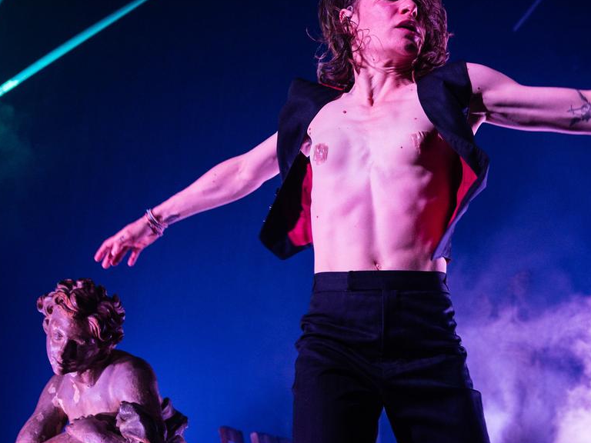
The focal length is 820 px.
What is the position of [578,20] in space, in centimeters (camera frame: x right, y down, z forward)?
(265, -188, 766)

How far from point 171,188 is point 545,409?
13.2 ft

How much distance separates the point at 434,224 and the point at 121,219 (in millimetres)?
5900

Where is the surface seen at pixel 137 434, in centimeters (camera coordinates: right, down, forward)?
(-49, 66, 254)

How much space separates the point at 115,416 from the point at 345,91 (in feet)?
4.22

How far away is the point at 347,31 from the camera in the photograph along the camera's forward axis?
8.40 ft

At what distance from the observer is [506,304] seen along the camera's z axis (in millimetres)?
7600

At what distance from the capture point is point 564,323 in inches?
291

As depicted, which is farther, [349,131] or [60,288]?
[60,288]

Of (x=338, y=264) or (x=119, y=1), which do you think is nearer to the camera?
(x=338, y=264)

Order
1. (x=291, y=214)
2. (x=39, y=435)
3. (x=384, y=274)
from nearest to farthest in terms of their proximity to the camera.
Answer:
1. (x=384, y=274)
2. (x=291, y=214)
3. (x=39, y=435)

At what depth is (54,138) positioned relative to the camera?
301 inches

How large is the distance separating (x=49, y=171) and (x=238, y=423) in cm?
285

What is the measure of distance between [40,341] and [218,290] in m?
1.62

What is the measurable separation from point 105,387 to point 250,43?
5.64 metres

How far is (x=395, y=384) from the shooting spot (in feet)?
6.34

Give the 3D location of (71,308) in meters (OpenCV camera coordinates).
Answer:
(-0.78, 0.31, 2.92)

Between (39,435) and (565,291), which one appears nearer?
(39,435)

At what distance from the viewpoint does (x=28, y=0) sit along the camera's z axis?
7.69 meters

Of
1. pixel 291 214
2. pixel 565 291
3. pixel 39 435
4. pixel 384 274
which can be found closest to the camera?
pixel 384 274

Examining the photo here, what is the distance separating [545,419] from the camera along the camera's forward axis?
733cm

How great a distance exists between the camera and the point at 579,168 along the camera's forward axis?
301 inches

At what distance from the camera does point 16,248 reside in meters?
7.42
